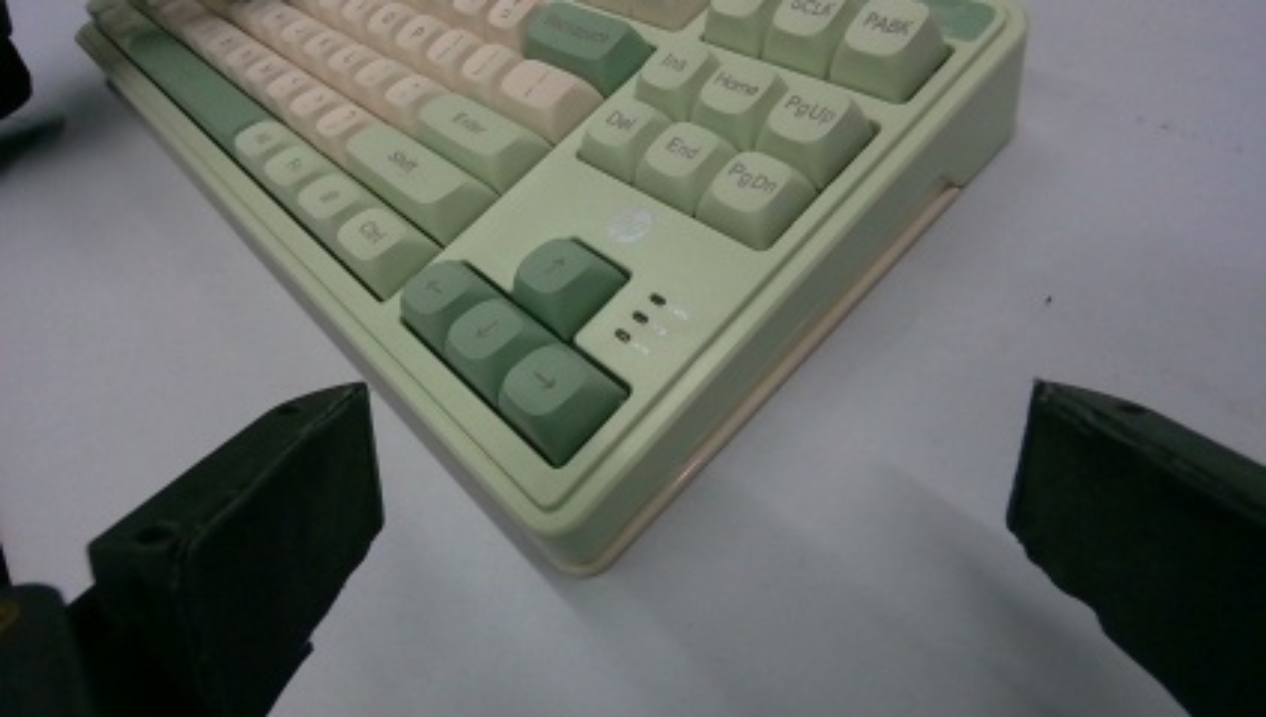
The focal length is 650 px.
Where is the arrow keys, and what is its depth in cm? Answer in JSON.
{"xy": [518, 336], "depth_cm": 12.1}
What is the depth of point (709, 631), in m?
0.113
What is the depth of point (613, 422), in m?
0.114
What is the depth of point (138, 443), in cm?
17.0
